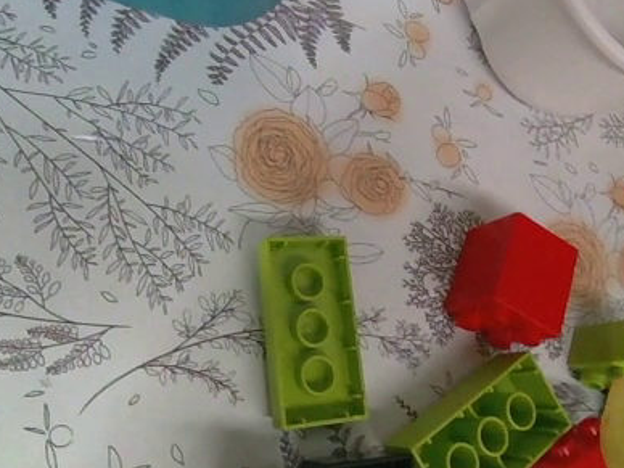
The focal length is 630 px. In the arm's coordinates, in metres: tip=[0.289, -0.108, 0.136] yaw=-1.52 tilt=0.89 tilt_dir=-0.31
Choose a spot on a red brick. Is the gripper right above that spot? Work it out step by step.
Red brick: pixel (512, 277)
Spot straight below the gripper: (141, 423)
Error right in the image: about 0.126 m
Error up in the image: about 0.049 m
Image right, in the arm's axes = (cos(yaw), sin(yaw)) = (cos(-1.52), sin(-1.52)) = (0.051, -0.999)
Image up, in the arm's axes = (-sin(yaw), cos(yaw)) = (0.999, 0.051)
Move = error right * image right + error up * image up = 0.126 * (0.051, -0.999) + 0.049 * (0.999, 0.051) = (0.055, -0.123) m
Target = tip + move = (0.289, -0.108) + (0.055, -0.123) = (0.344, -0.231) m
Distance to move = sqrt(0.055^2 + (-0.123)^2) = 0.135 m
Lined up (within 0.02 m)? 0.135 >= 0.02, so no
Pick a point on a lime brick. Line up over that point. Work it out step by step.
Lime brick: pixel (312, 328)
Spot straight below the gripper: (141, 423)
Error right in the image: about 0.056 m
Error up in the image: about 0.030 m
Image right, in the arm's axes = (cos(yaw), sin(yaw)) = (cos(-1.52), sin(-1.52)) = (0.051, -0.999)
Image up, in the arm's axes = (-sin(yaw), cos(yaw)) = (0.999, 0.051)
Move = error right * image right + error up * image up = 0.056 * (0.051, -0.999) + 0.030 * (0.999, 0.051) = (0.033, -0.054) m
Target = tip + move = (0.289, -0.108) + (0.033, -0.054) = (0.322, -0.162) m
Distance to move = sqrt(0.033^2 + (-0.054)^2) = 0.063 m
Lined up before the move (within 0.02 m)? 0.063 >= 0.02, so no
